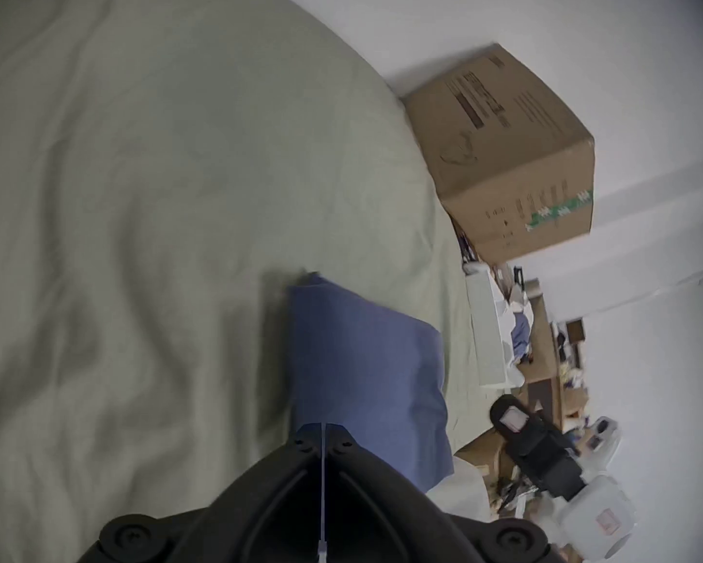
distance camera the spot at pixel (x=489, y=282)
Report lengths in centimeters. 63.9 cm
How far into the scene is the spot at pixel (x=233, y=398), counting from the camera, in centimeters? 14.0 cm
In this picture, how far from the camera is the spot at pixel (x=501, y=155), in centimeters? 66.0 cm
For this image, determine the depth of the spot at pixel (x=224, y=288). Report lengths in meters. 0.158 m
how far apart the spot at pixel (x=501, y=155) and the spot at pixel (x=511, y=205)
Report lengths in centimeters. 16.3 cm
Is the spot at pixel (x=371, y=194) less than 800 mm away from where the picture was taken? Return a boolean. true
